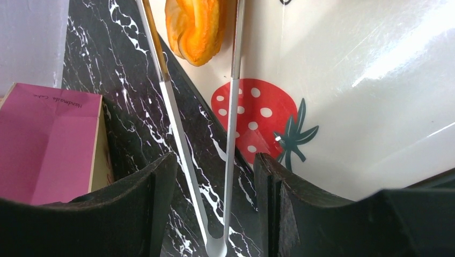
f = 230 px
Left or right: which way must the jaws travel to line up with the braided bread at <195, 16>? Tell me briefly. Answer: left
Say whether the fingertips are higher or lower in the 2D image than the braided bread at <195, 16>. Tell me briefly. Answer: In the 2D image, the fingertips appear lower than the braided bread at <195, 16>.
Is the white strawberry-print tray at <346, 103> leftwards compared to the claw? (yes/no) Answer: No.
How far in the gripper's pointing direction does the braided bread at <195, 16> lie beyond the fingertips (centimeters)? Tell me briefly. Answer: 7.5 centimeters in the pointing direction.
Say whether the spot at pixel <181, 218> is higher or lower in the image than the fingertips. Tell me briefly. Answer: In the image, the spot at pixel <181, 218> appears lower than the fingertips.
